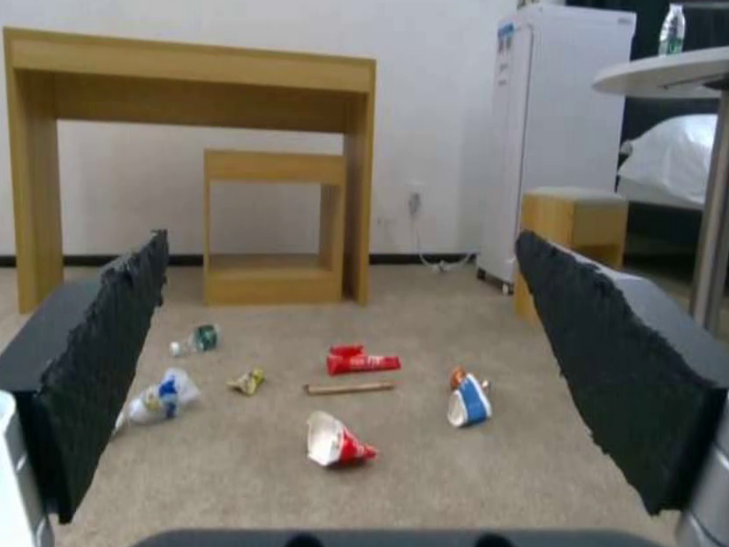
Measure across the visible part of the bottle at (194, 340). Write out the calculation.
Real span ≈ 15.6 cm
Opposite edges: (170, 345), (219, 335)
Apparent span = √((219 − 170)² + (345 − 335)²) = 50 px
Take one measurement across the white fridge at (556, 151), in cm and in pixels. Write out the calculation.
Real span ≈ 61.0 cm
Opposite edges: (489, 145), (617, 157)
Apparent span = √((617 − 489)² + (157 − 145)²) = 129 px
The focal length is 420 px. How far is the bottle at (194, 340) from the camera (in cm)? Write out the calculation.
Distance = focal length × real span / apparent span = 420 × 15.6 / 50 = 131.0 cm
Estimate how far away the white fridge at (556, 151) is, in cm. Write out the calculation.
Distance = focal length × real span / apparent span = 420 × 61.0 / 129 = 198.6 cm
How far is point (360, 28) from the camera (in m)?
2.369
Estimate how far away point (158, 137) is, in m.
2.228
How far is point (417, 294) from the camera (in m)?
2.030
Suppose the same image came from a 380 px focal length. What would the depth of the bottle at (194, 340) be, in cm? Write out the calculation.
Distance = focal length × real span / apparent span = 380 × 15.6 / 50 = 118.6 cm
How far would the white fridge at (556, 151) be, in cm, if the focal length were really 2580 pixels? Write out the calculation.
Distance = focal length × real span / apparent span = 2580 × 61.0 / 129 = 1220.0 cm
